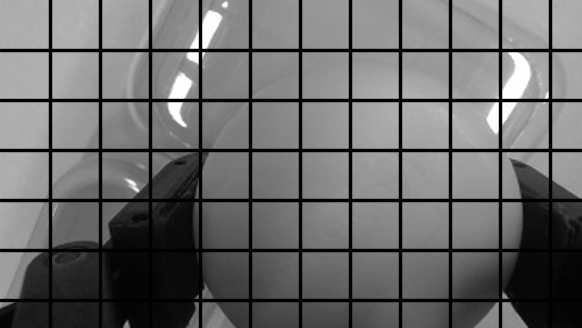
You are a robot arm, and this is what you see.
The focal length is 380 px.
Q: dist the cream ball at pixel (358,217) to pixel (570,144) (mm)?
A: Approx. 116mm
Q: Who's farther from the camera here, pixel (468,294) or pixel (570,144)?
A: Pixel (570,144)
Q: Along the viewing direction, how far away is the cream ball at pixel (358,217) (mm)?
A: Approx. 69mm
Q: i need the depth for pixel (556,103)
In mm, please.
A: Approx. 134mm
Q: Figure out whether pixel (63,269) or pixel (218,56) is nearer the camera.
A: Pixel (63,269)
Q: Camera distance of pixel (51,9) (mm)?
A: Approx. 150mm
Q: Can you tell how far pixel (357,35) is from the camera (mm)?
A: Approx. 138mm
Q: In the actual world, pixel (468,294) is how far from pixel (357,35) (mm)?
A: Approx. 99mm
